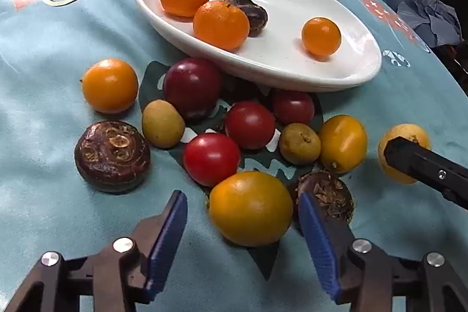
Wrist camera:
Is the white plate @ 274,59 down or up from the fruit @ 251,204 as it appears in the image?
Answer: up
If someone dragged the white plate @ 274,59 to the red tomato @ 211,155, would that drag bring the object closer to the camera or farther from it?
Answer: closer
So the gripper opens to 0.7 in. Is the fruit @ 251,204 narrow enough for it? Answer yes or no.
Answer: No.
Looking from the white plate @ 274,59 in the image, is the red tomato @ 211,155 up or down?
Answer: down
